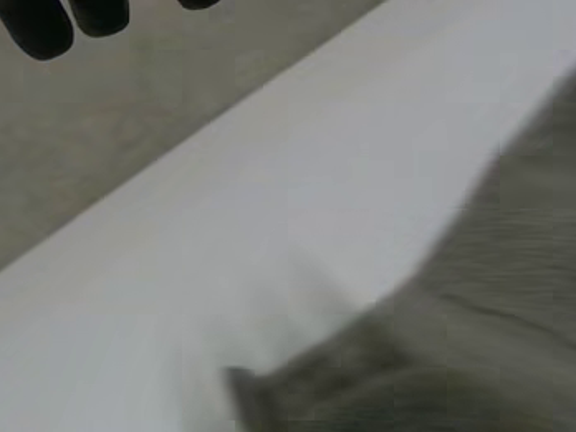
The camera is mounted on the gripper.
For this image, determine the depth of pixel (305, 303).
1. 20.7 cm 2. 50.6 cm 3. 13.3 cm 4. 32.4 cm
4

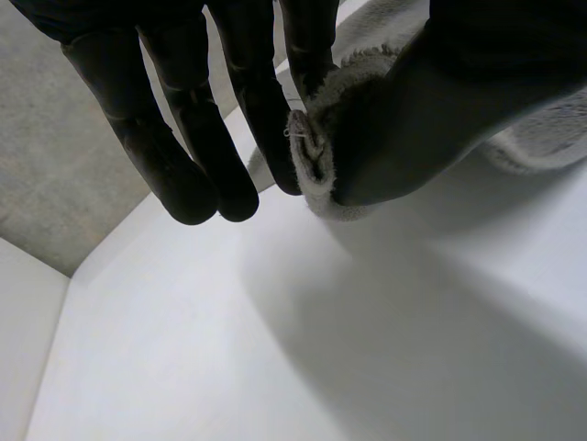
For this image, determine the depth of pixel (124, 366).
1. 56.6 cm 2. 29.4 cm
2

